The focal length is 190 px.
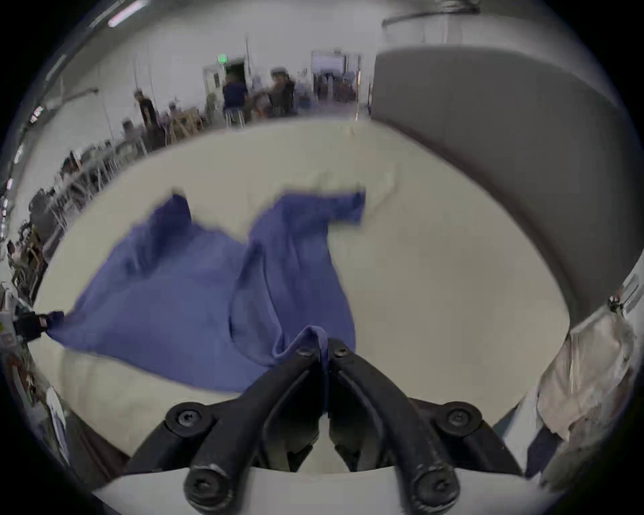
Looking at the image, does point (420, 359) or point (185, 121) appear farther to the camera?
point (185, 121)

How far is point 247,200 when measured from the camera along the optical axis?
302mm

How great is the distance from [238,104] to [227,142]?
3.472 meters

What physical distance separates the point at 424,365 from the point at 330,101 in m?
6.199

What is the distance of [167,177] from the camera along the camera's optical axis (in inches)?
16.31

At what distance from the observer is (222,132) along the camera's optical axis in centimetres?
68.1

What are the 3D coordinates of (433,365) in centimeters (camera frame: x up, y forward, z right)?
(-11.4, 15.9, 11.8)

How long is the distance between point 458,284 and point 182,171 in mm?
702

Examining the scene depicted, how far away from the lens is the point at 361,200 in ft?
1.010

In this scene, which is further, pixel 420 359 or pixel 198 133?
pixel 198 133

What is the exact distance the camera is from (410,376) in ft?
0.504

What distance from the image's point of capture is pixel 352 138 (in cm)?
54.3

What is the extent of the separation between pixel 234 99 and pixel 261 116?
2.313 feet

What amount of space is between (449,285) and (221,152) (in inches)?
26.69

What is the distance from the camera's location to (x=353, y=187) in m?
0.341

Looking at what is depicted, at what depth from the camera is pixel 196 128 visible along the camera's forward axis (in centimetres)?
308.0

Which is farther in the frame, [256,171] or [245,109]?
[245,109]

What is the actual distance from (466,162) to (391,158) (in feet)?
0.951

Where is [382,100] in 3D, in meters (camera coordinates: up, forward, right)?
(0.909, 0.816, 0.347)

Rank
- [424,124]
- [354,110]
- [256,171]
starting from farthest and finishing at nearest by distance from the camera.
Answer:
[354,110], [424,124], [256,171]

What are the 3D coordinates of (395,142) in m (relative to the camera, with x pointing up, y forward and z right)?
(0.393, 0.545, 0.253)

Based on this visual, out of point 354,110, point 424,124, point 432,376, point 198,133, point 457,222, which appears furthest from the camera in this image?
point 354,110

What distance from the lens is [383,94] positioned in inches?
30.61
